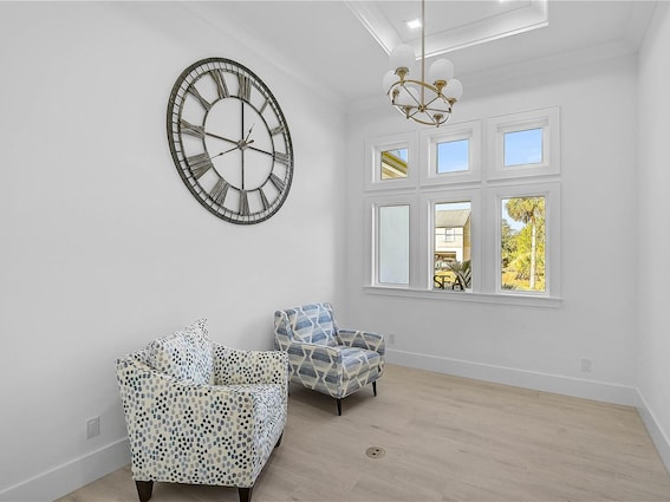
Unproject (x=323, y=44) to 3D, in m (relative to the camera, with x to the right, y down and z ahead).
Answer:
(-0.10, -1.89, 3.47)

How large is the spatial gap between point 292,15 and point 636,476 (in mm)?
3991

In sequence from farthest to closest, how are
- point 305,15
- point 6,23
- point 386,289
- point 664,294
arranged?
point 386,289, point 305,15, point 664,294, point 6,23

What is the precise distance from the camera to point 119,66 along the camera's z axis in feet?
8.12

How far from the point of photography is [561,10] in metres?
2.90

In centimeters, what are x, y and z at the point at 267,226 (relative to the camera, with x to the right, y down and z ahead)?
(-63, -23, 363)

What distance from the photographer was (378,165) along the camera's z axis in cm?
475

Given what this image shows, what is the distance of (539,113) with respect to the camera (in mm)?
3665

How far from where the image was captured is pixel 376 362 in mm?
3451

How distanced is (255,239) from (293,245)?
55 centimetres

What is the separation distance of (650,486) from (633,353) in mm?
1475

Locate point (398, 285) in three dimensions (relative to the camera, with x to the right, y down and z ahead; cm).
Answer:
(78, 41, 457)

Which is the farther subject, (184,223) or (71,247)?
(184,223)

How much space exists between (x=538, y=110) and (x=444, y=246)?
5.41 ft

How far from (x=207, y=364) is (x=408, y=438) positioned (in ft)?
4.96

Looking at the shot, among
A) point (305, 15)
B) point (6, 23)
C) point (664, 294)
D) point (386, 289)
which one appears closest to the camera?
point (6, 23)

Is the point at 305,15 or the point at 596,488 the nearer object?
the point at 596,488

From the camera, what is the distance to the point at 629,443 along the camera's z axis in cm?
260

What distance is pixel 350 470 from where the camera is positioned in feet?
7.73

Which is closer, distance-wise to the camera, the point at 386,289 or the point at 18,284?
the point at 18,284

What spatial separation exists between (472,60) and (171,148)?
2919mm

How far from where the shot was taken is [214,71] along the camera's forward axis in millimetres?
3076

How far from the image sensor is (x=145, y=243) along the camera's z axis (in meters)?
2.62
